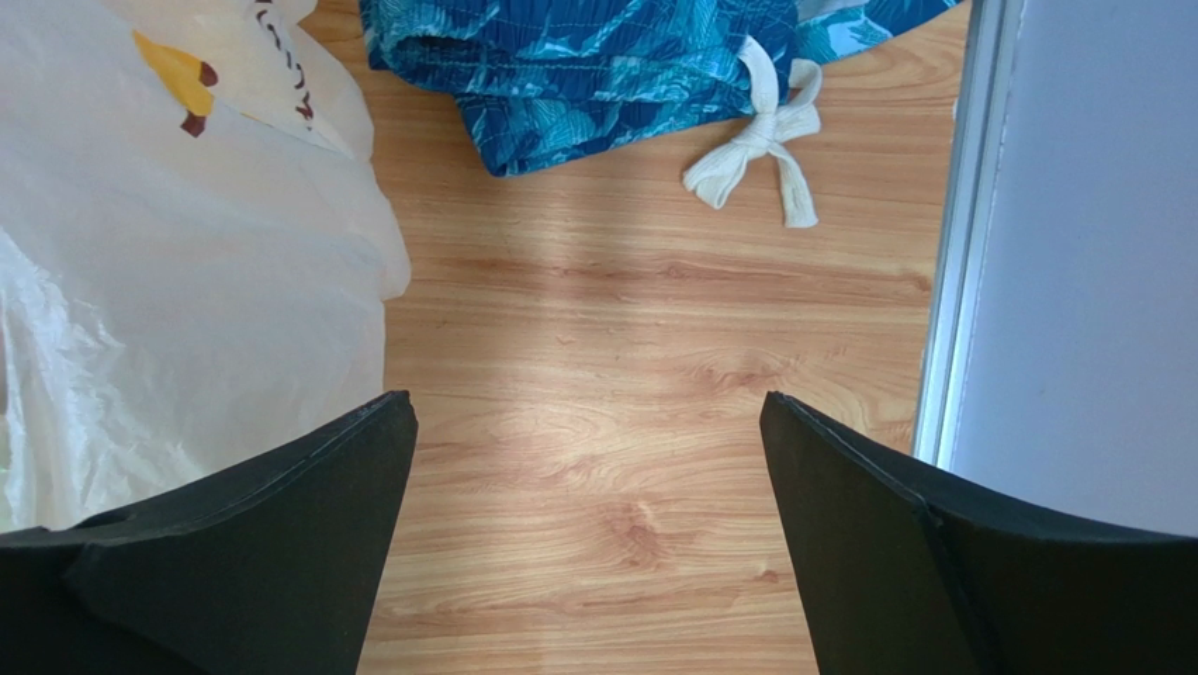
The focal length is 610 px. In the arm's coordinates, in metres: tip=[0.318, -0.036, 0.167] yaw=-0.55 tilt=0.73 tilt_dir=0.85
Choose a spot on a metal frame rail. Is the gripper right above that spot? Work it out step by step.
Metal frame rail: at (963, 225)
Going straight down, the gripper lands at: (543, 320)
Error right in the picture ≈ 0.240 m
Error up in the picture ≈ 0.047 m
Picture right, in the arm's axes = (cos(yaw), sin(yaw)) = (cos(-0.55), sin(-0.55)) = (0.853, -0.523)
Picture up, in the arm's axes = (-sin(yaw), cos(yaw)) = (0.523, 0.853)
Move = error right · picture right + error up · picture up = 0.240 · (0.853, -0.523) + 0.047 · (0.523, 0.853) = (0.229, -0.085) m
New position = tip + move = (0.318, -0.036) + (0.229, -0.085) = (0.547, -0.121) m
Distance to move = √(0.229² + (-0.085)²) = 0.244 m
Lined up (within 0.02 m)? 0.244 ≥ 0.02, so no
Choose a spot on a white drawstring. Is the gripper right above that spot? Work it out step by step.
White drawstring: at (759, 148)
Going straight down, the gripper lands at: (543, 320)
Error right in the picture ≈ 0.100 m
Error up in the picture ≈ 0.082 m
Picture right, in the arm's axes = (cos(yaw), sin(yaw)) = (cos(-0.55), sin(-0.55)) = (0.853, -0.523)
Picture up, in the arm's axes = (-sin(yaw), cos(yaw)) = (0.523, 0.853)
Move = error right · picture right + error up · picture up = 0.100 · (0.853, -0.523) + 0.082 · (0.523, 0.853) = (0.128, 0.018) m
New position = tip + move = (0.318, -0.036) + (0.128, 0.018) = (0.446, -0.018) m
Distance to move = √(0.128² + 0.018²) = 0.129 m
Lined up (within 0.02 m)? 0.129 ≥ 0.02, so no
